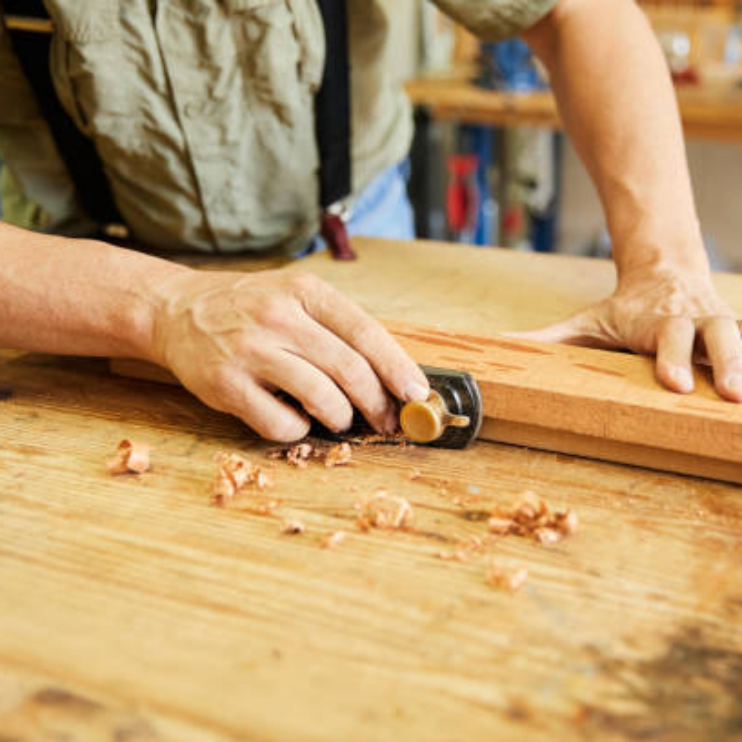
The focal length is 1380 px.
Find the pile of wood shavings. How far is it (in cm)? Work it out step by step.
Pixel: (533, 521)
Opposite edges: (490, 517), (579, 524)
Size in the image = sqrt((579 - 490)^2 + (524 - 517)^2) = 89 px
Physical size ≈ 5.2 cm
Distance from the camera = focal length * physical size / size in the image = 1380 * 5.2 / 89 = 80.6 cm
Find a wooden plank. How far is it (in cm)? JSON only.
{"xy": [710, 424], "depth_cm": 84.3}
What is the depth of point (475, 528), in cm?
81.2
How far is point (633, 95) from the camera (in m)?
1.112
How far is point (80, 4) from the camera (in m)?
1.069
